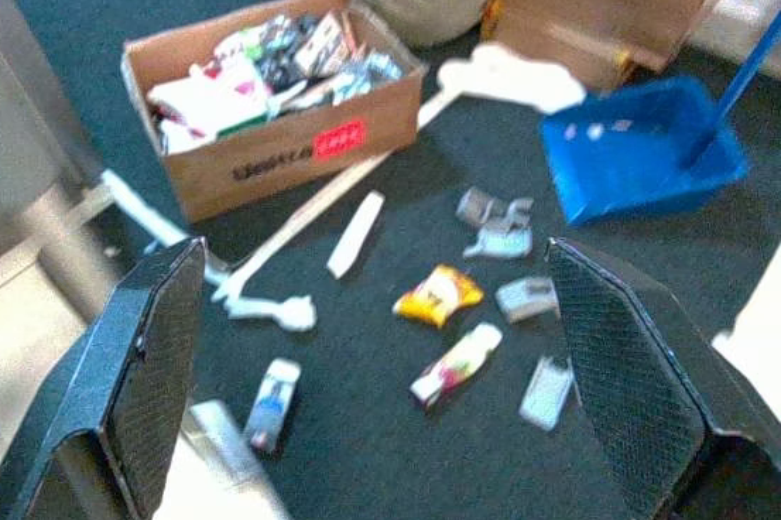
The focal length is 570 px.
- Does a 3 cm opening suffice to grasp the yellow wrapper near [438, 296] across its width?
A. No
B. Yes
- A
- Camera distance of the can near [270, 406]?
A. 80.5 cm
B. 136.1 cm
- A
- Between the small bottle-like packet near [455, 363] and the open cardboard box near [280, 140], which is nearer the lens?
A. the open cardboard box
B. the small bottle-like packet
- B
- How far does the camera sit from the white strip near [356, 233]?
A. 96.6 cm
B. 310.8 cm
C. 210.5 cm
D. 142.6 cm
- A
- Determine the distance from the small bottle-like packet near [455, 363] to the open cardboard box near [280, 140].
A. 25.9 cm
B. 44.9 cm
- B
